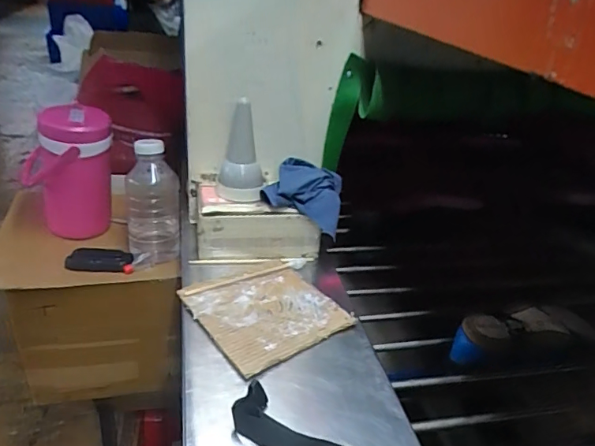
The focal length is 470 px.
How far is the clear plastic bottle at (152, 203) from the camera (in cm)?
82.8
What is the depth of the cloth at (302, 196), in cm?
74.3
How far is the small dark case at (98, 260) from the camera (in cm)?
83.4
